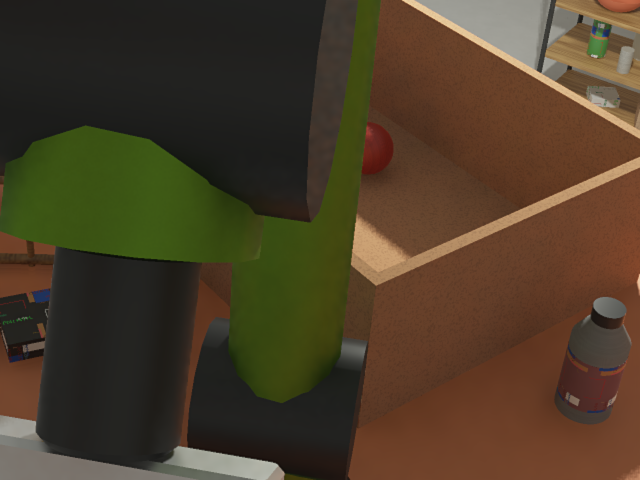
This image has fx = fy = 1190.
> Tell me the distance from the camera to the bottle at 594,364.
108.0 centimeters.
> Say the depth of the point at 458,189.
142.5 centimeters.
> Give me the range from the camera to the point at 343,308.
84.3 centimeters.
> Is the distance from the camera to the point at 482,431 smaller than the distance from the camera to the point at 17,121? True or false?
False.
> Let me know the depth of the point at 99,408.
36.8 centimeters.
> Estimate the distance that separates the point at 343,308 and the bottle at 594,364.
33.9 centimeters.
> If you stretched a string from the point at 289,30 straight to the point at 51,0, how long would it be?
6.7 centimeters.
